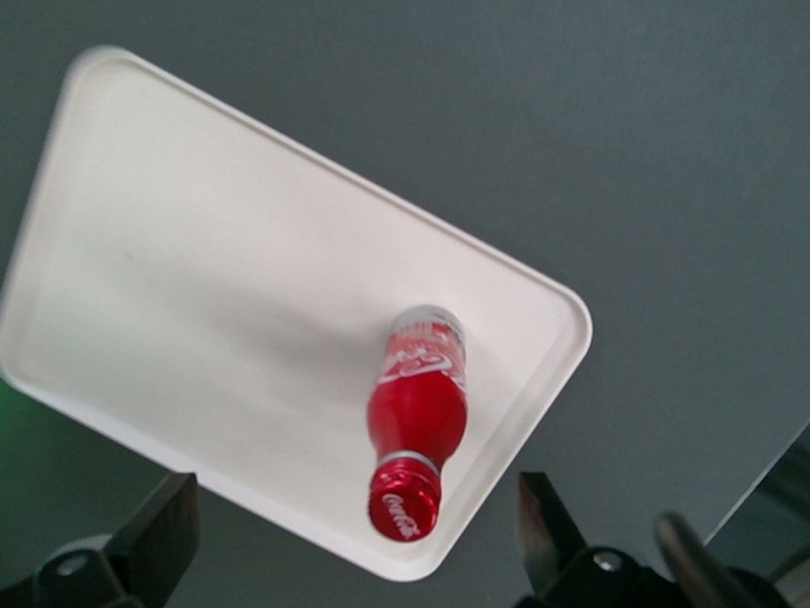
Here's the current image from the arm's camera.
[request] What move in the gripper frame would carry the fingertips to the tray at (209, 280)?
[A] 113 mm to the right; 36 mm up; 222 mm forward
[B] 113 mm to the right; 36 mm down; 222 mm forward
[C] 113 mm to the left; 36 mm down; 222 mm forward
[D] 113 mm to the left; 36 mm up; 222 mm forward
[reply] D
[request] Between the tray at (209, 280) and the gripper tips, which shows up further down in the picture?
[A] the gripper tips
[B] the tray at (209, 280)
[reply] A
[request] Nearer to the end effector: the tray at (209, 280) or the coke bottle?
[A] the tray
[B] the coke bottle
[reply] B
